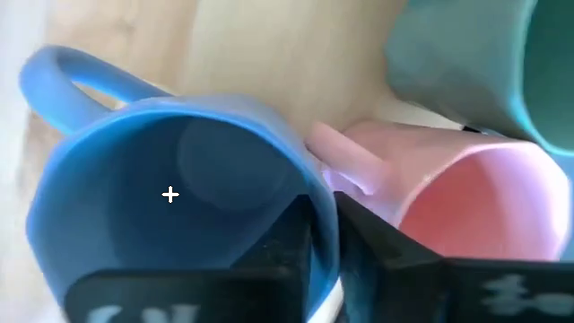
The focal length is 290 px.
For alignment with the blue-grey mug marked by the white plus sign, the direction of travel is left.
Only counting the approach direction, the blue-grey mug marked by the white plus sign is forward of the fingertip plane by 0.031m.
